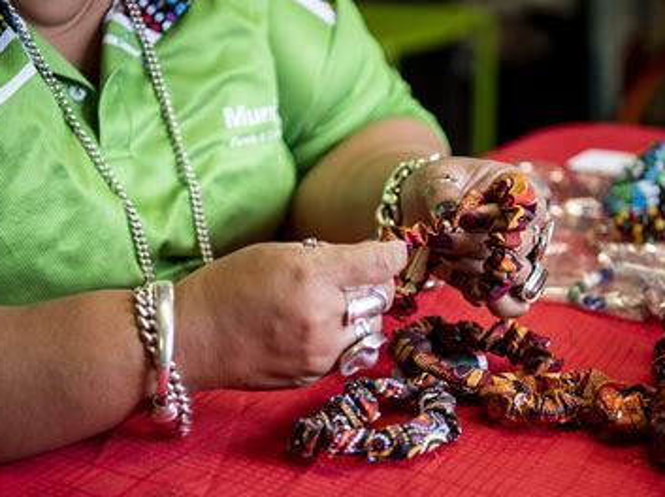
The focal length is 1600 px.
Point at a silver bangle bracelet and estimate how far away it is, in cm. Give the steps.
Pixel: (162, 354)
Edge pixels: (151, 283), (178, 433)
Span in pixels = √((178 - 151)² + (433 - 283)²) = 152 px
Actual span ≈ 8.5 cm
Distance = focal length × actual span / span in pixels = 1600 × 8.5 / 152 = 89.5 cm
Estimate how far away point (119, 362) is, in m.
0.882
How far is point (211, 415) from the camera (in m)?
0.945
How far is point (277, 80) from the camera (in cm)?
119.5
